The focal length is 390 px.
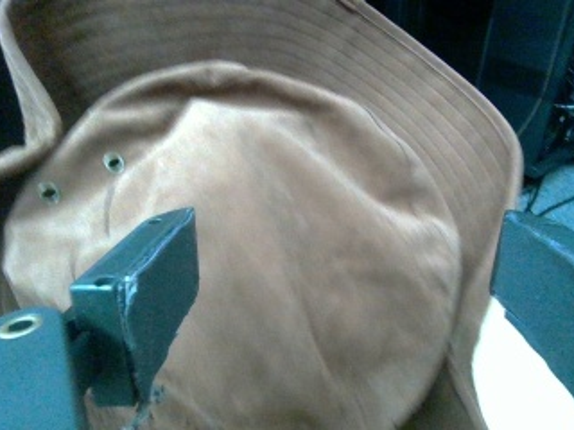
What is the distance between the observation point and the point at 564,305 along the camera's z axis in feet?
0.24

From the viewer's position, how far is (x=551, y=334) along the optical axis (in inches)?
3.03

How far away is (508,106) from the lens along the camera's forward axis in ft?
4.08

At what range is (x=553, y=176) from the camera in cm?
152.5

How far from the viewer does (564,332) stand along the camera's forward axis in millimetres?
74

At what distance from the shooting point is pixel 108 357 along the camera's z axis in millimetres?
71

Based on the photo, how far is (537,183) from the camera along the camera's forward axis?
58.75 inches

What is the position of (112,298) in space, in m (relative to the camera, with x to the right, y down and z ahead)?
(-0.029, 0.014, 0.067)

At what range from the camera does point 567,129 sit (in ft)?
4.73

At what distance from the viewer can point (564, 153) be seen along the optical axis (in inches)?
59.54
